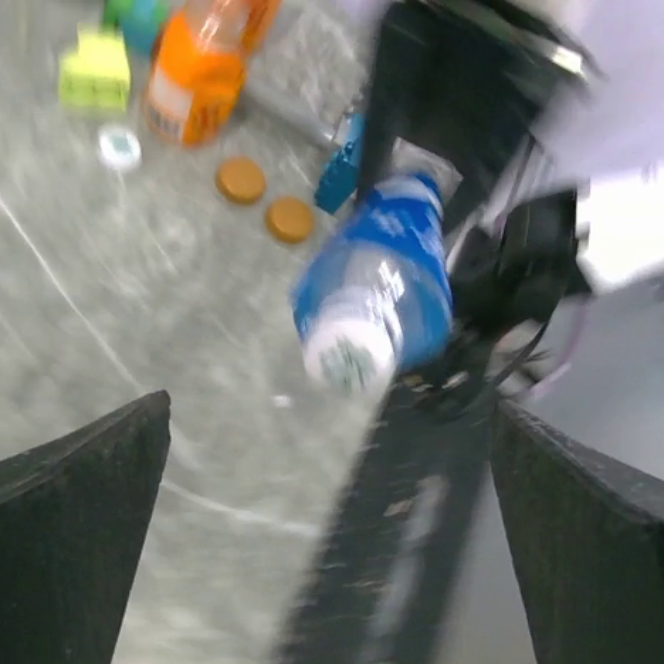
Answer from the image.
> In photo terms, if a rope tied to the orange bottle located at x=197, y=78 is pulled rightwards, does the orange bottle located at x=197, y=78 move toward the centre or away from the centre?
toward the centre
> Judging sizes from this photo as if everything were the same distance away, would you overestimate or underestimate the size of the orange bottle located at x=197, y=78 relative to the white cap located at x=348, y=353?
underestimate
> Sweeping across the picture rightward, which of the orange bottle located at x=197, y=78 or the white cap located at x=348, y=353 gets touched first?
the orange bottle
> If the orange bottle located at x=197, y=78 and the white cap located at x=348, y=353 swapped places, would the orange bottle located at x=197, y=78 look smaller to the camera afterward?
no
